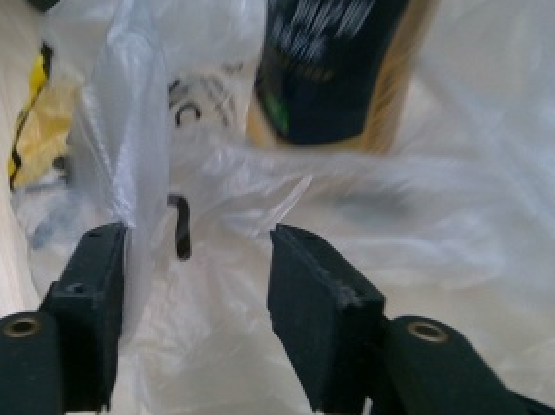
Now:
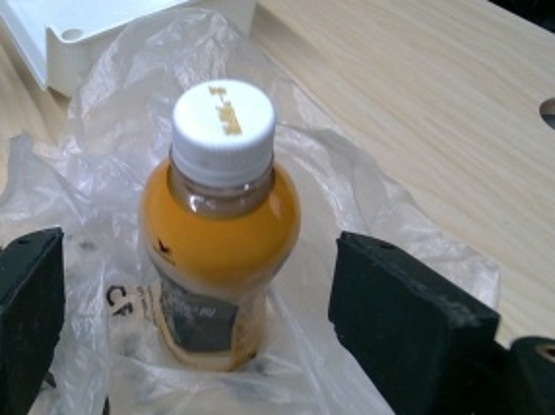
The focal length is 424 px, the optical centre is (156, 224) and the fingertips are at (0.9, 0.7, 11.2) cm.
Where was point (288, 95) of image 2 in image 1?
out of view
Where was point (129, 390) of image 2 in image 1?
[211, 184]
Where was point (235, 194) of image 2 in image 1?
out of view
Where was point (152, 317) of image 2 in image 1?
[234, 120]
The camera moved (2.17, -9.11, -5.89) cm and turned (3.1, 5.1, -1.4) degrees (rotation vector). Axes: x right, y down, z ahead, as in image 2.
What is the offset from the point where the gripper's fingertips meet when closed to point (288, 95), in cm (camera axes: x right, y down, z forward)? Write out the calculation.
Same point in image 1: out of view, so can't triangulate
Depth ≈ 27.6 cm
Right of the camera = (x − centre x) × depth / focal length = (288 − 156) × 27.6 / 424 = 8.6 cm
Down from the camera = (y − centre y) × depth / focal length = (95 − 224) × 27.6 / 424 = -8.4 cm
Offset = (right, down, depth) − fingertips = (8.6, -8.4, 27.6) − (0.9, 0.7, 11.2) = (7.7, -9.1, 16.4) cm
If I closed now, would that point be between the fingertips? no
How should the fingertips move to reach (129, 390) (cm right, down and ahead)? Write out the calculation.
Same point in image 1: (211, 184)
Lens distortion: small
Without the rotation = (211, 184) rotated by (-3.1, -5.1, 1.4) degrees = (173, 208)
Parallax in y = 208 − 390 = -182 px
Pixels from centre = 208 − 224 = -16 px
Depth = (focal length × move down − pixels from centre × move ahead) / parallax = (424 × (-9.11) − (-16) × (-5.89)) / (-182) = (-3862.64 − 94.24) / (-182) = -3956.88 / (-182) = 21.7 cm
Right of the camera = (x − centre x) × depth / focal length = (129 − 156) × 21.7 / 424 = -1.4 cm
Down from the camera = (y − centre y) × depth / focal length = (390 − 224) × 21.7 / 424 = 8.5 cm
Offset = (right, down, depth) − fingertips = (-1.4, 8.5, 21.7) − (0.9, 0.7, 11.2) = (-2.3, 7.8, 10.5) cm
If I closed now, would that point be between the fingertips? no
